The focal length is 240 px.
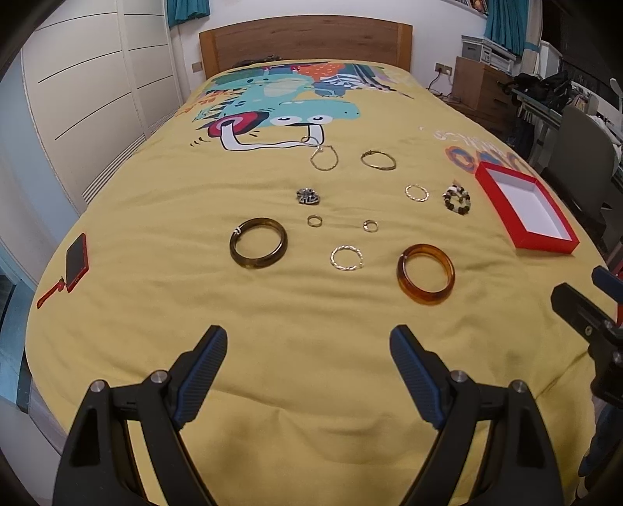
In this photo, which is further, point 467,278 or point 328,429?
point 467,278

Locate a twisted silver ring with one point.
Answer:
(347, 258)

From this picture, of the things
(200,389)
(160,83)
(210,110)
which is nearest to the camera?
(200,389)

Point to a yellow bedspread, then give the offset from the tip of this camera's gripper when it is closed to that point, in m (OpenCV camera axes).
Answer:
(156, 202), offset (-0.294, -0.151, 0.256)

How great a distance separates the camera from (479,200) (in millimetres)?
341

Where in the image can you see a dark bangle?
(258, 248)

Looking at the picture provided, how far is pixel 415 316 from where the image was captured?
0.232 m

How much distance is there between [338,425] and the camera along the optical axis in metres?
0.173

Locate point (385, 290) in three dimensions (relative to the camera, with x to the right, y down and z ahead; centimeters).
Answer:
(8.6, 3.0, 25.5)

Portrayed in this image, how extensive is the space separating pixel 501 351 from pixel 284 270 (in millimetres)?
274

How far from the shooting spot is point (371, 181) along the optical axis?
14.58 inches

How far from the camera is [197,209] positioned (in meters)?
0.356

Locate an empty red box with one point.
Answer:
(526,210)

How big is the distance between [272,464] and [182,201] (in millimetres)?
410

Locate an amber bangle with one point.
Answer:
(425,278)

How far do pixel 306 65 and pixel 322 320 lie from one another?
4.903 feet

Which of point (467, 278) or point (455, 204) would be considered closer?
point (467, 278)

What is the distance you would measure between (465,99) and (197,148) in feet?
6.540

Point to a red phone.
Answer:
[76, 262]

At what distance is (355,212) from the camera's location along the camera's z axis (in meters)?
0.327

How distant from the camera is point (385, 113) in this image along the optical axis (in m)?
0.617

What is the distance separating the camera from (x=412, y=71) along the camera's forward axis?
1.320 metres

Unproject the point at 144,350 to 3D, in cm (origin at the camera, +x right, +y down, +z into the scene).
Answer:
(-18.9, 10.2, 21.6)
